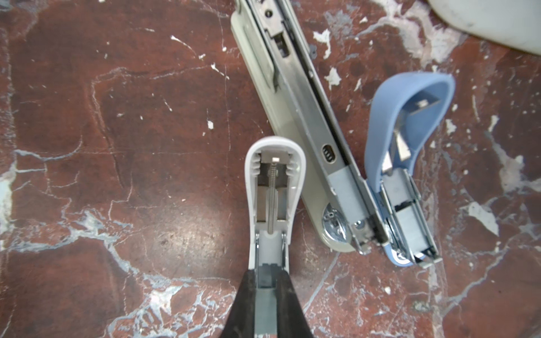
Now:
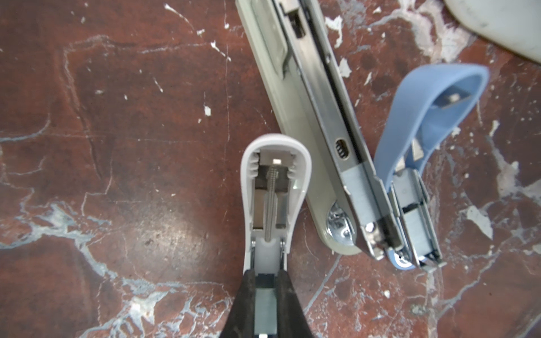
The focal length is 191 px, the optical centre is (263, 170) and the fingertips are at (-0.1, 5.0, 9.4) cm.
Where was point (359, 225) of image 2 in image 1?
[347, 223]
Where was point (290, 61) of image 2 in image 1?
[278, 77]
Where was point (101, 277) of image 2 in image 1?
[126, 273]
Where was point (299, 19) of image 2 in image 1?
[284, 40]
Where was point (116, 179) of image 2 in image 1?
[135, 188]
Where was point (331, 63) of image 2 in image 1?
[314, 77]
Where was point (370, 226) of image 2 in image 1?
[359, 224]
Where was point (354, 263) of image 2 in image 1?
[352, 260]
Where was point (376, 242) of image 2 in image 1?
[366, 239]
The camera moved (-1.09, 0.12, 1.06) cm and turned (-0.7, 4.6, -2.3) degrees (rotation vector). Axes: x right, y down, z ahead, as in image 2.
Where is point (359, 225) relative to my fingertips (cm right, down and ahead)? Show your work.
In image 1: (347, 223)
Lens distortion: small
Corrected for the turn = (347, 223) rotated by (0.7, -4.6, 2.3) degrees = (327, 222)
Shift in x = 327 - 359 = -32 px
Pixels from centre = 327 - 263 = 64 px
Depth = (focal length × move right - pixels from centre × move ahead) / shift = (191 × (-1.09) - 64 × 1.06) / (-32) = (-208.19 - 67.84) / (-32) = -276.03 / (-32) = 8.6 cm
Right of the camera ≈ 4.3 cm
Down from the camera ≈ 2.3 cm
From the fingertips = (right, down, depth) - fingertips = (4.3, 2.3, 8.6) - (-0.1, 5.0, 9.4) = (4.4, -2.7, -0.8) cm
Would the fingertips close on that exact spot? no
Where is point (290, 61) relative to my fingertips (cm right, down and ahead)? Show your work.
In image 1: (278, 77)
Lens distortion: small
Corrected for the turn = (278, 77) rotated by (0.7, -4.6, 2.3) degrees = (266, 75)
Shift in x = 266 - 290 = -24 px
Pixels from centre = 266 - 263 = 3 px
Depth = (focal length × move right - pixels from centre × move ahead) / shift = (191 × (-1.09) - 3 × 1.06) / (-24) = (-208.19 - 3.18) / (-24) = -211.37 / (-24) = 8.8 cm
Right of the camera ≈ 1.2 cm
Down from the camera ≈ -4.7 cm
From the fingertips = (right, down, depth) - fingertips = (1.2, -4.7, 8.8) - (-0.1, 5.0, 9.4) = (1.3, -9.7, -0.6) cm
Would the fingertips close on that exact spot? no
